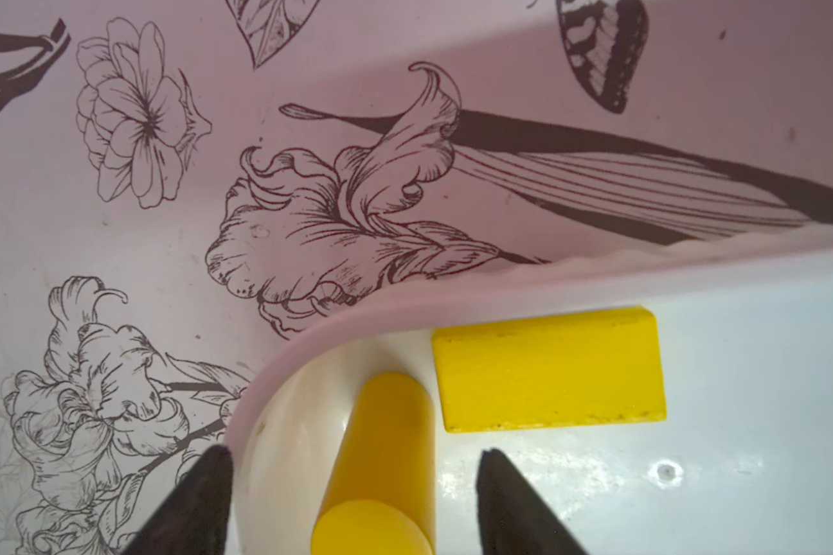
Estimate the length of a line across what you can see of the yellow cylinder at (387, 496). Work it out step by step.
Actual size: about 2.8 cm
Edge pixels: (324, 496), (433, 496)
Apparent size = 433 - 324 = 109 px
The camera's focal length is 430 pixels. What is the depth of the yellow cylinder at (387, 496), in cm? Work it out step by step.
Distance = focal length * actual size / apparent size = 430 * 2.8 / 109 = 11.0 cm
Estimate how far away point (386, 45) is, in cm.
14.4
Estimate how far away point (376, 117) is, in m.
0.148
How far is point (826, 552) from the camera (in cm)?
13.7
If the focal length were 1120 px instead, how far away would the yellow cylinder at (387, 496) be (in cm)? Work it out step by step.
Distance = focal length * actual size / apparent size = 1120 * 2.8 / 109 = 28.8 cm
